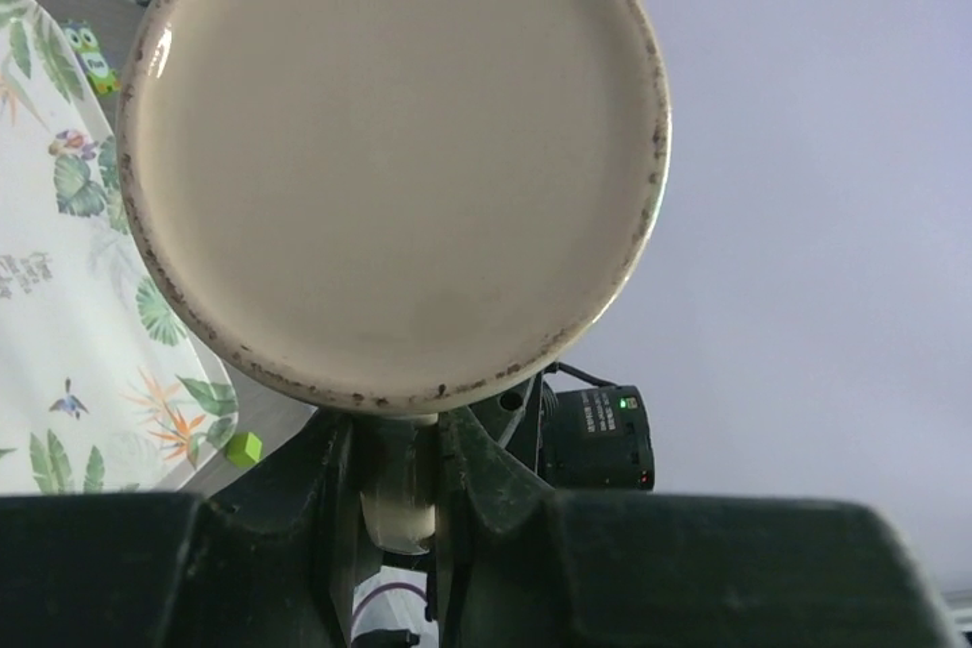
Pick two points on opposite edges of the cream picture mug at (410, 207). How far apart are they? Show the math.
True size ≈ 7.4 cm
Edges: (127, 207), (658, 207)
Size in pixels = 658 - 127 = 531 px
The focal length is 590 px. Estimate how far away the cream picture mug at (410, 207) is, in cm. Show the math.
Depth = focal length * true size / size in pixels = 590 * 7.4 / 531 = 8.2 cm
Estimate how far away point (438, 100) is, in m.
0.083
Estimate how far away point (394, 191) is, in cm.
8.2
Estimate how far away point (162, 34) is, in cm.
8.4
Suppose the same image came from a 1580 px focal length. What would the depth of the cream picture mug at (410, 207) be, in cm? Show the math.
Depth = focal length * true size / size in pixels = 1580 * 7.4 / 531 = 22.0 cm
